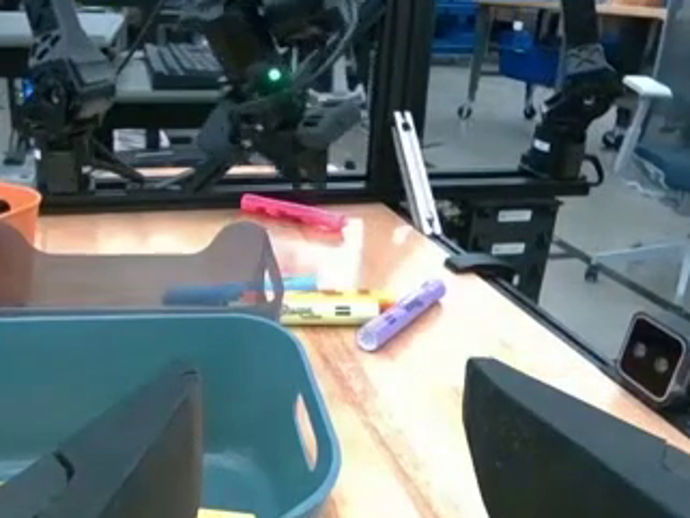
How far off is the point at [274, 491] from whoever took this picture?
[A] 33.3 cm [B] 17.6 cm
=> [A]
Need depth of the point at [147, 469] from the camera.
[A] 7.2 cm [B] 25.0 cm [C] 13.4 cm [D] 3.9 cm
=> [A]
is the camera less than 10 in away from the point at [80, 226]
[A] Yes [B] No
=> [B]
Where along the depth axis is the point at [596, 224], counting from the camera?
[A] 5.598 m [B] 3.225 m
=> [B]
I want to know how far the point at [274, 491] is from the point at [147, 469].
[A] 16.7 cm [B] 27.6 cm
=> [B]
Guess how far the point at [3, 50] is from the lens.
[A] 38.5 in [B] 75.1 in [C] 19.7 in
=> [A]
